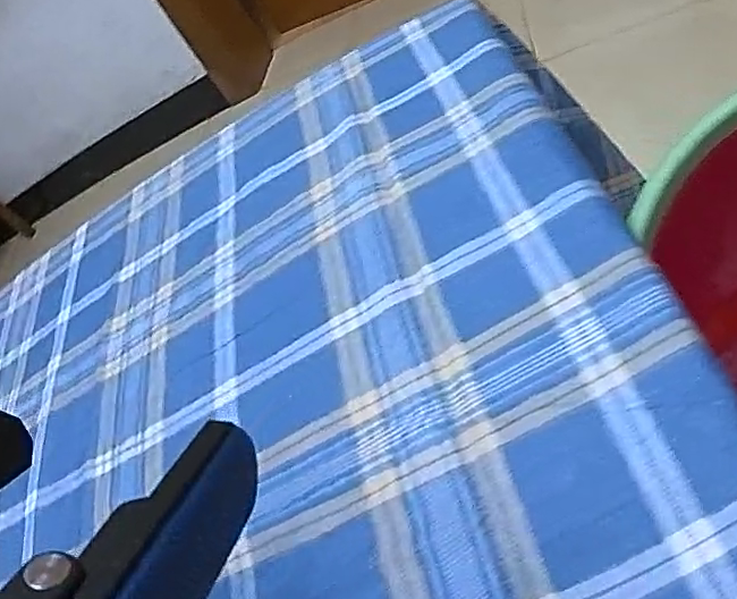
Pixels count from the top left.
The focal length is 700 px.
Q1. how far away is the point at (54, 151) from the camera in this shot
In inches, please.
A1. About 86.2 in from the camera.

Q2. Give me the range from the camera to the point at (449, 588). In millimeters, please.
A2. It's about 202 mm away.

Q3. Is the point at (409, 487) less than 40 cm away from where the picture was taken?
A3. Yes.

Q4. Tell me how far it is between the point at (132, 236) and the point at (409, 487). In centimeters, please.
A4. I get 32.5 cm.

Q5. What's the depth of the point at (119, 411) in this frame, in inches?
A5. I'd estimate 14.1 in.

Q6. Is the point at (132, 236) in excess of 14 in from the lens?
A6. Yes.

